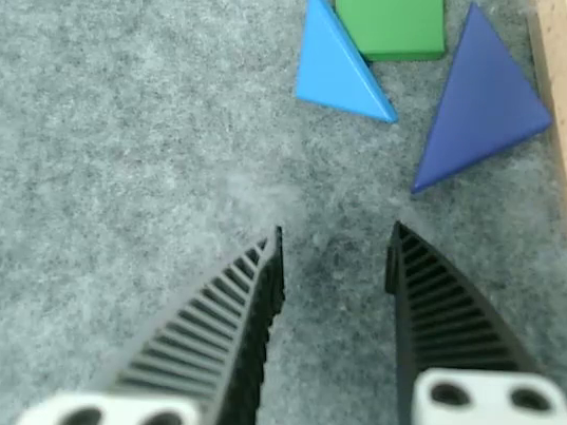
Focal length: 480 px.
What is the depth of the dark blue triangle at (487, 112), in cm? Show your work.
Physical size ≈ 3.3 cm
Opposite edges: (441, 97), (544, 130)
Size in the image = √((544 − 441)² + (130 − 97)²) = 108 px
Distance from the camera = focal length × physical size ÷ size in the image = 480 × 3.3 ÷ 108 = 14.7 cm
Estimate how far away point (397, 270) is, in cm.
11.6
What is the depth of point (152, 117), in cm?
16.5
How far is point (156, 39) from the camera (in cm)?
17.1
